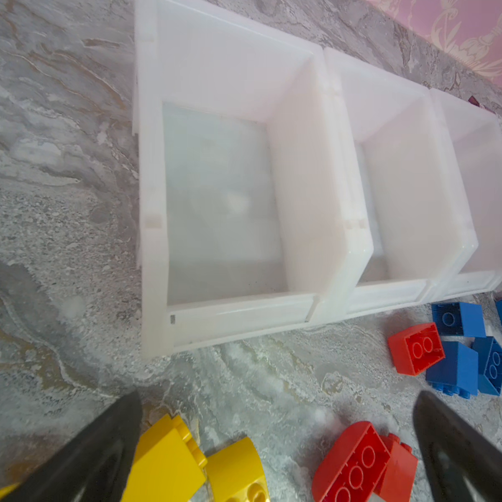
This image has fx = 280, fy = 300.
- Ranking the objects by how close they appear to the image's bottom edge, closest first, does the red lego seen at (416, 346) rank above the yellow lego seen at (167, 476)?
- No
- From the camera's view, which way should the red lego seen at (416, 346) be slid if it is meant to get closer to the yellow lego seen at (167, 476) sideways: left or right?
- Left
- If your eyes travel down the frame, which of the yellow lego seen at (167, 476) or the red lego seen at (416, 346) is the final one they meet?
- The yellow lego
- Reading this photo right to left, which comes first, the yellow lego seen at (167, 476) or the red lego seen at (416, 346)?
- The red lego
